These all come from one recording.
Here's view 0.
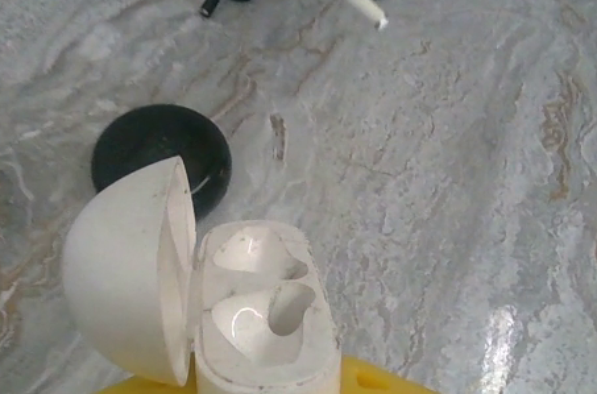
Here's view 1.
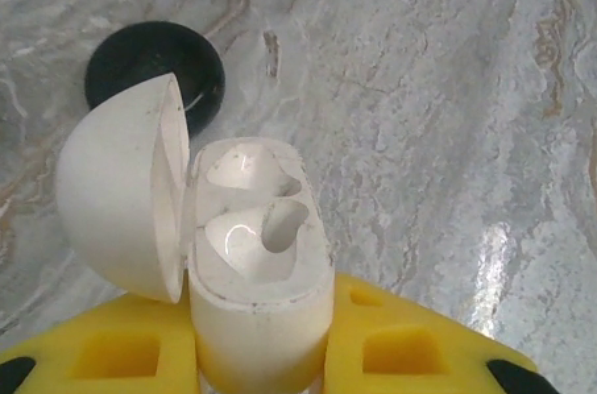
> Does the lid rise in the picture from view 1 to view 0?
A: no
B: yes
A
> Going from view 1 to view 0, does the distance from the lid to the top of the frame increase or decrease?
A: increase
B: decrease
A
